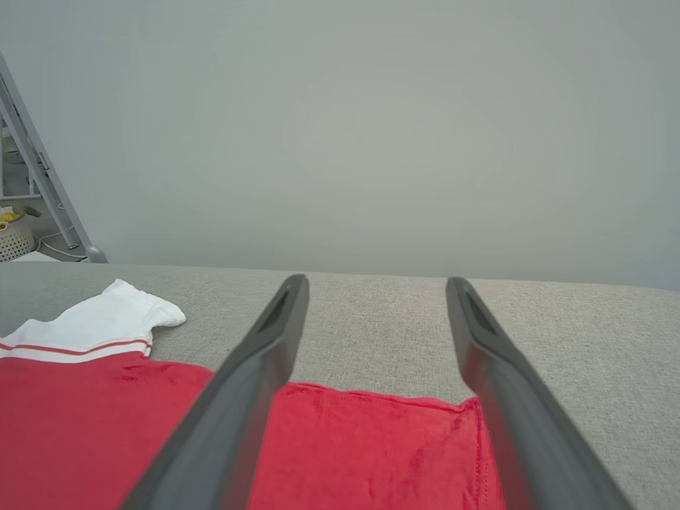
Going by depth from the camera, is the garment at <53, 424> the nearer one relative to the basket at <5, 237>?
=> Yep
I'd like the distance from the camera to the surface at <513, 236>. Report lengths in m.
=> 0.540 m
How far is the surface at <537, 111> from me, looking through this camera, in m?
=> 0.444 m
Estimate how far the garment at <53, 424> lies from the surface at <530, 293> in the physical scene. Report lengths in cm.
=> 42.5 cm
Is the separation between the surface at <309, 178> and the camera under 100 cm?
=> Yep
